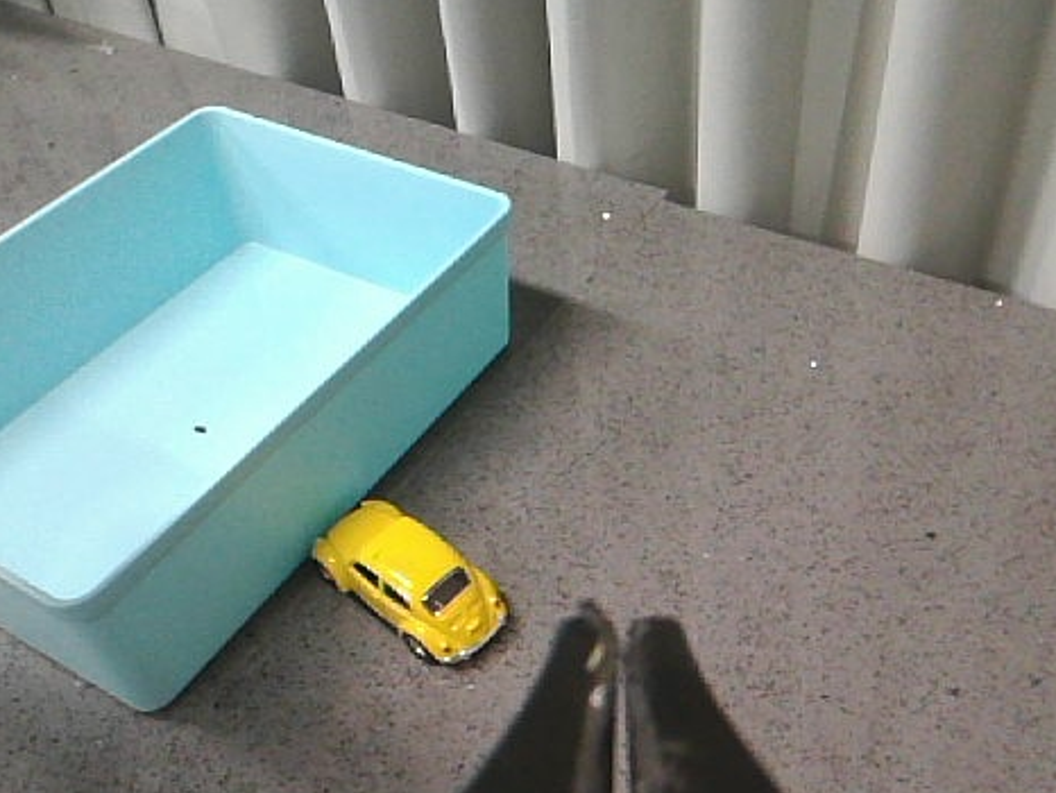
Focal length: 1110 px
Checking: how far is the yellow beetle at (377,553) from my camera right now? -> 53.1 centimeters
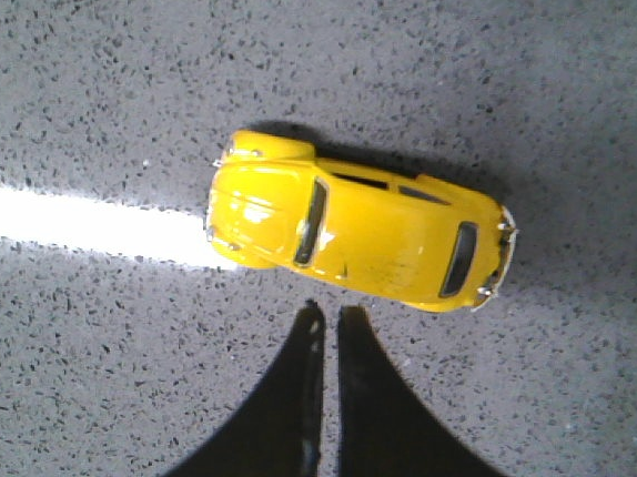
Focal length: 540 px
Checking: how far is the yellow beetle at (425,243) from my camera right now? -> 17.2 centimeters
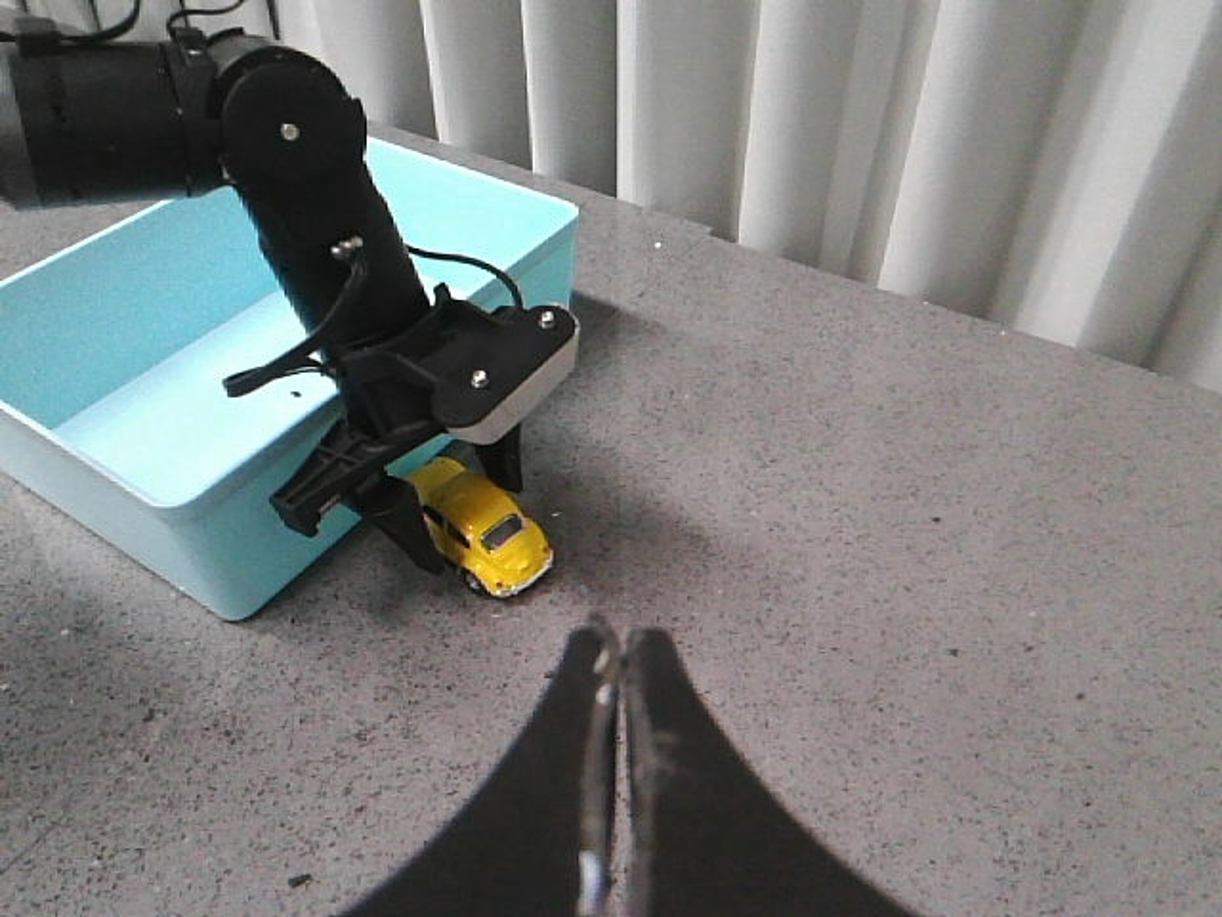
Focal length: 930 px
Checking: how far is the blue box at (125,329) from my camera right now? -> 61.9 centimeters
